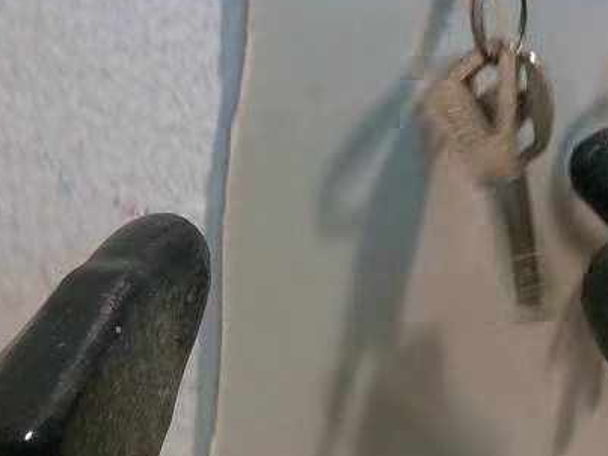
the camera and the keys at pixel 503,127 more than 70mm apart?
Yep
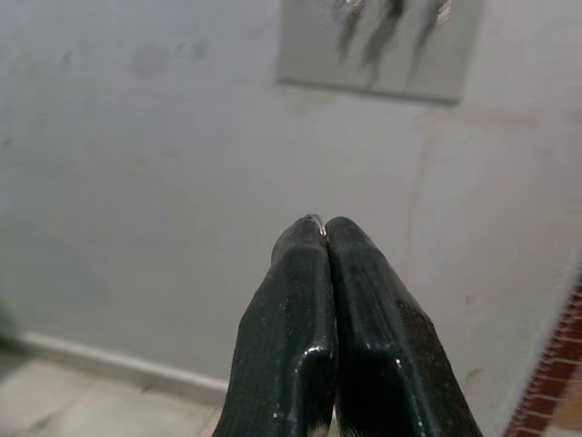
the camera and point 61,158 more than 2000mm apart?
Nope
